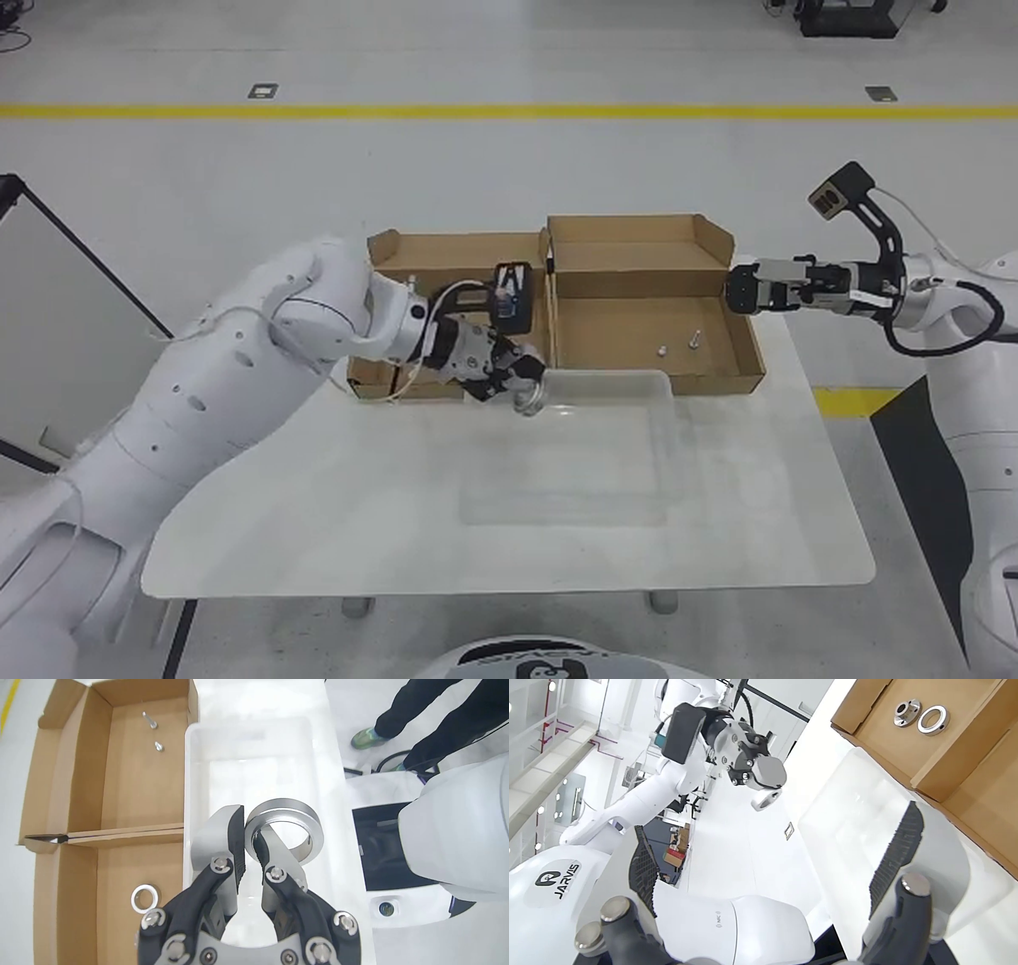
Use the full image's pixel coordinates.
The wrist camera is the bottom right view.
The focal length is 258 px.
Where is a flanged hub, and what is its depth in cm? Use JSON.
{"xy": [905, 712], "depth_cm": 47.5}
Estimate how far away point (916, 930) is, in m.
0.063
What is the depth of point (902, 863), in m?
0.079
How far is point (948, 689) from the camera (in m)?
0.425
